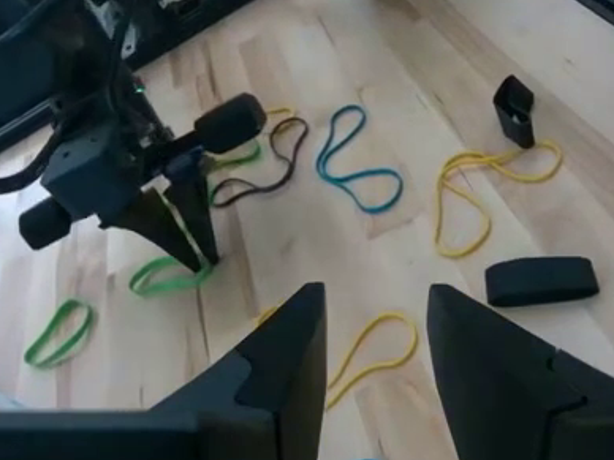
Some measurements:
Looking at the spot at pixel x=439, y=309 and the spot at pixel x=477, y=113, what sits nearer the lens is the spot at pixel x=439, y=309.
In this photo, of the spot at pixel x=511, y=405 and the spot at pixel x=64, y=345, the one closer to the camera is the spot at pixel x=511, y=405.
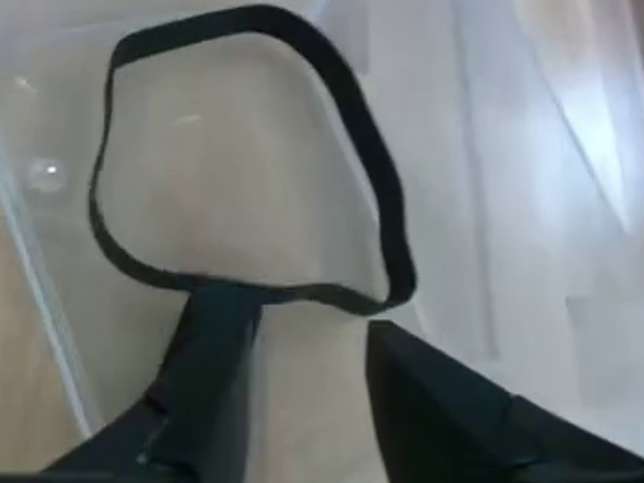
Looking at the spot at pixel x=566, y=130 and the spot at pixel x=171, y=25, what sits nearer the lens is the spot at pixel x=171, y=25.
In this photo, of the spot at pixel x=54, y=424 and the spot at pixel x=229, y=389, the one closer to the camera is the spot at pixel x=229, y=389.
